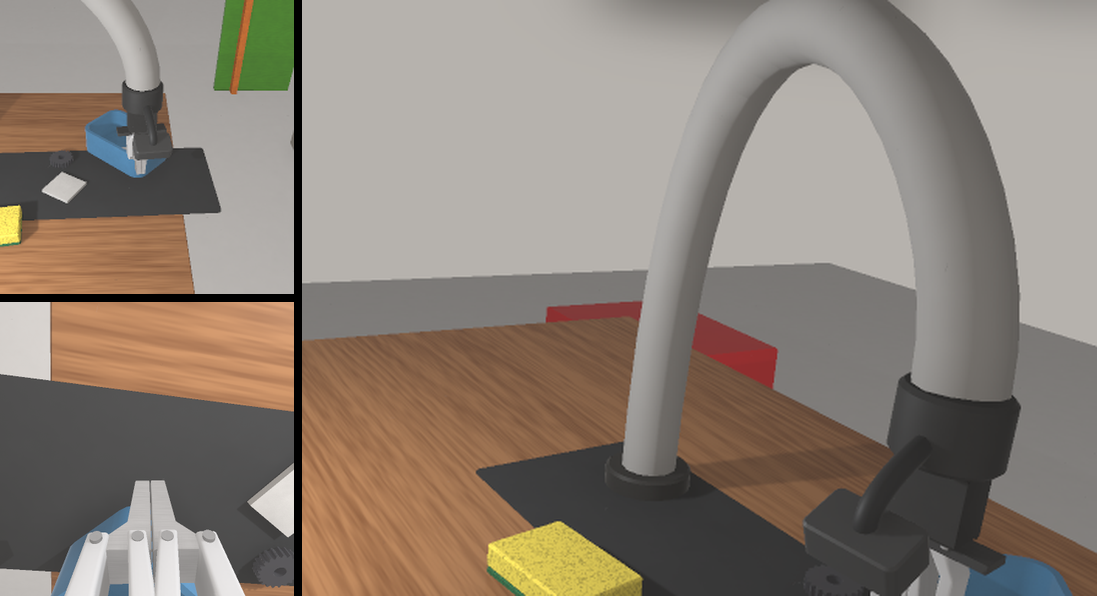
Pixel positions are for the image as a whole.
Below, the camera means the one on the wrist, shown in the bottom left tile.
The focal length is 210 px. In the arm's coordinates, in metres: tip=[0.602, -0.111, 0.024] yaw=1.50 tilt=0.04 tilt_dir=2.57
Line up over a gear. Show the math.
Gear: pixel (275, 561)
Where the gripper would land: (146, 448)
Offset right in the picture: about 0.140 m
Offset up in the picture: about -0.130 m
Picture right, in the arm's axes = (cos(yaw), sin(yaw)) = (cos(1.50), sin(1.50)) = (0.071, 0.997)
Picture up, in the arm's axes = (-sin(yaw), cos(yaw)) = (-0.997, 0.071)
Move = offset right * picture right + offset up * picture up = 0.140 * (0.071, 0.997) + (-0.130) * (-0.997, 0.071) = (0.140, 0.130) m
Target = tip + move = (0.602, -0.111) + (0.140, 0.130) = (0.742, 0.019) m
Length of the move = sqrt(0.140^2 + 0.130^2) = 0.191 m
Lined up already (within 0.02 m)? 0.191 >= 0.02, so no
